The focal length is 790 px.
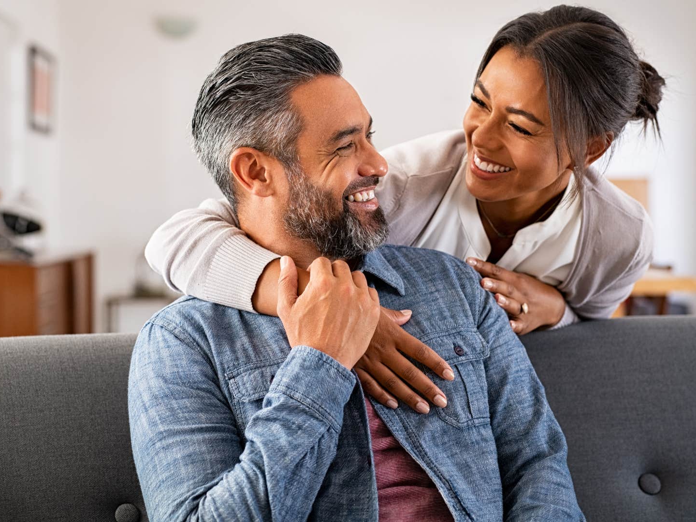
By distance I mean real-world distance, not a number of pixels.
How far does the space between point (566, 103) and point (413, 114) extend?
515cm

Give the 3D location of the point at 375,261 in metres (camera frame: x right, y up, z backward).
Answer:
(0.05, 0.00, -1.39)

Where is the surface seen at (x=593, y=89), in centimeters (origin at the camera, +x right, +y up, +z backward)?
(43, 30, -140)

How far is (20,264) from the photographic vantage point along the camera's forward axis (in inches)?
150

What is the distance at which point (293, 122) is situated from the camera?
1323 millimetres

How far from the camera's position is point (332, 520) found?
1.14 metres

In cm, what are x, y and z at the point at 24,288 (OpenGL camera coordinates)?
(-158, -14, -382)

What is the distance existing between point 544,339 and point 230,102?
0.76 m

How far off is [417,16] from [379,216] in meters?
5.50

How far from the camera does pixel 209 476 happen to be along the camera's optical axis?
1.04 meters

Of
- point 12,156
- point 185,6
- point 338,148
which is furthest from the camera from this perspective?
point 185,6

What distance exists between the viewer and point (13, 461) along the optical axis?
1278 millimetres

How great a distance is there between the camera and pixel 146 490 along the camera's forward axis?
109 centimetres

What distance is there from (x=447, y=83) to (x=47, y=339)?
5.49m

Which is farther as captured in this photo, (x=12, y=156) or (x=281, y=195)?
(x=12, y=156)

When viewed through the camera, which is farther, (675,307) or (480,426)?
(675,307)

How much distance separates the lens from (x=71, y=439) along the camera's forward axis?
132 cm

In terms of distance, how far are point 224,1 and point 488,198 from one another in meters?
5.31

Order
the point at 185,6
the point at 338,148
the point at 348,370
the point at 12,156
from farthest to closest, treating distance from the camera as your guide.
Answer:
1. the point at 185,6
2. the point at 12,156
3. the point at 338,148
4. the point at 348,370

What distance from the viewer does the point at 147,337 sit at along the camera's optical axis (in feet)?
4.08

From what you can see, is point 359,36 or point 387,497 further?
point 359,36

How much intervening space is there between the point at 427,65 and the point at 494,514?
5.63m

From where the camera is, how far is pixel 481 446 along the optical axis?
1.25 meters
